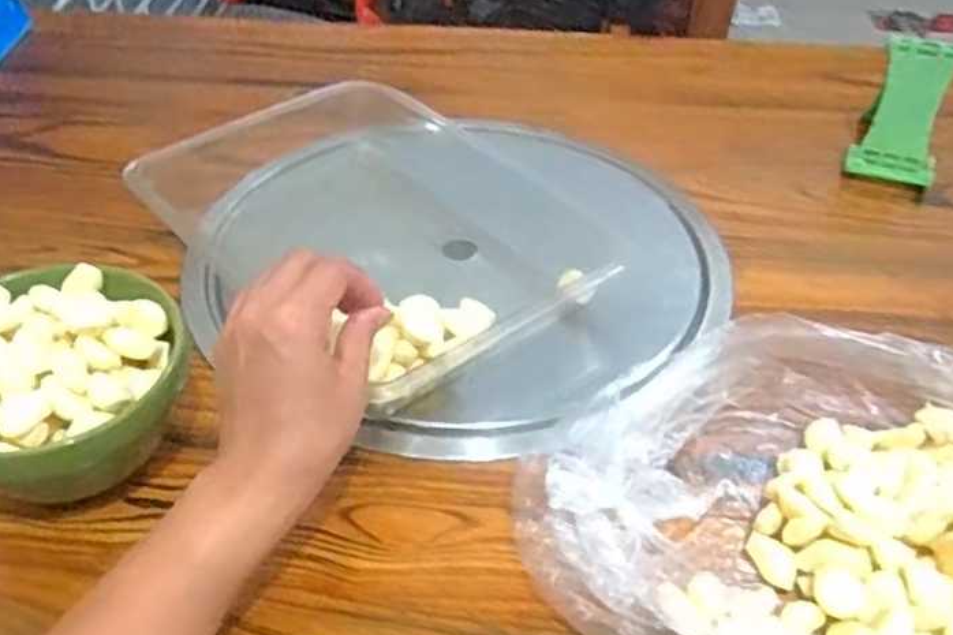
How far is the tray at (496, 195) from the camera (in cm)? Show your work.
Endpoints: (181, 291), (732, 291)
True size ≈ 40.5 cm
Size in pixels = 732 - 181 = 551 px
Focal length ≈ 880 px
Distance = focal length · true size / size in pixels = 880 · 40.5 / 551 = 64.7 cm
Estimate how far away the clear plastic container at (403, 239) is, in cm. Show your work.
Endpoints: (124, 170), (619, 273)
True size ≈ 37.2 cm
Size in pixels = √((619 - 124)² + (273 - 170)²) = 506 px
Distance = focal length · true size / size in pixels = 880 · 37.2 / 506 = 64.7 cm
